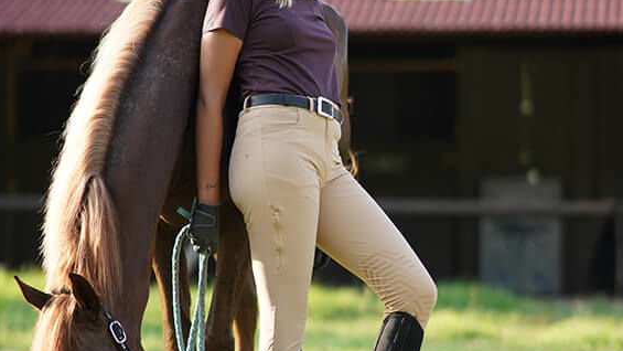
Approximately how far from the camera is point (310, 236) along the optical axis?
13.6 ft

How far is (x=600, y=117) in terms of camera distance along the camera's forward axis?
17.7 meters

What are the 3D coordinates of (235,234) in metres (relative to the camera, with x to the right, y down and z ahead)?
(-0.25, 0.19, 4.57)

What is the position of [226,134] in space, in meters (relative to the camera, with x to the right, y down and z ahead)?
(-0.27, -0.13, 4.41)

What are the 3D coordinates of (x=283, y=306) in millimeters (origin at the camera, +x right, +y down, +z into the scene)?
(-83, 392, 4166)

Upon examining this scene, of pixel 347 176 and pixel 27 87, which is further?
pixel 27 87

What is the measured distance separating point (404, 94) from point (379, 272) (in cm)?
1395

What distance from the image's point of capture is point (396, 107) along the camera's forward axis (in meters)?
18.0

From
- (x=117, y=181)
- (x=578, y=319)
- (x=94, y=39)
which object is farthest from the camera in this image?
(x=94, y=39)

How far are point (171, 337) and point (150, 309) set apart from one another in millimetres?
7532

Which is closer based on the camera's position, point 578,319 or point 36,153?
point 578,319

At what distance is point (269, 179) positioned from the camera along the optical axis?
160 inches

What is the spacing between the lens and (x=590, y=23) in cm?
1576

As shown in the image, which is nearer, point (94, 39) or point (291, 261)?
point (291, 261)

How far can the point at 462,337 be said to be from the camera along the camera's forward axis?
10.8 m

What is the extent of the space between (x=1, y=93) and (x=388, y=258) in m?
14.9

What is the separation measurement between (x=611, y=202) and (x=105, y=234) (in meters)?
12.8

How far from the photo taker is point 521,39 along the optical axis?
1779 centimetres

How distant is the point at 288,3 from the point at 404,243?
800 mm

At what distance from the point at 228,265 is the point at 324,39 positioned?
0.83 metres

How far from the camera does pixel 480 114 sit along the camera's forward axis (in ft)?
58.5

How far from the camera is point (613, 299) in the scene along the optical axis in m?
16.4

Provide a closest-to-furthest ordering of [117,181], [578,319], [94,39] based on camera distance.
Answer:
[117,181]
[578,319]
[94,39]
